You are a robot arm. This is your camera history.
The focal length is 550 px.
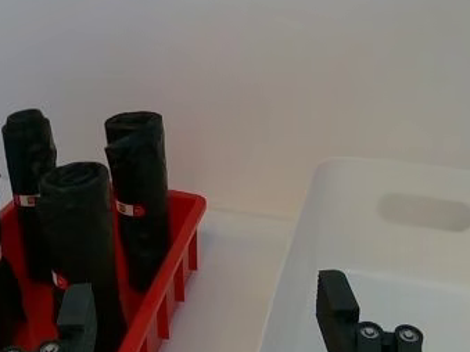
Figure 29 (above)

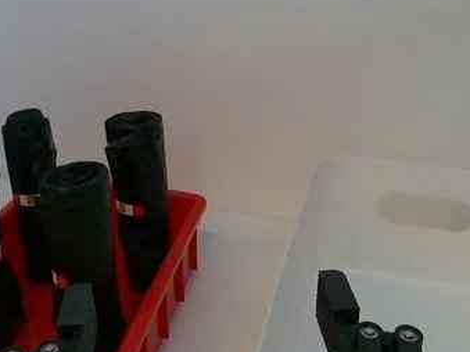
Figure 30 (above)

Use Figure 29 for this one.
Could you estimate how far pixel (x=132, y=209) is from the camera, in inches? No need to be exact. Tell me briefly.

Along the camera's viewing axis, pixel (x=132, y=209) is 18 inches out.

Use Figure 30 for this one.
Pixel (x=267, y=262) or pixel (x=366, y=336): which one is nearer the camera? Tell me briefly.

For pixel (x=267, y=262) versus pixel (x=366, y=336), closer to the camera is pixel (x=366, y=336).

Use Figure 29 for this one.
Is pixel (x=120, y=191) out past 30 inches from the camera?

no

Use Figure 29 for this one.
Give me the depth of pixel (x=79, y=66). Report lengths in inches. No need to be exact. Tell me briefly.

The distance from the camera to pixel (x=79, y=66) is 23 inches.

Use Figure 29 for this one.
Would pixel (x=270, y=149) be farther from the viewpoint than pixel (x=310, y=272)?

yes

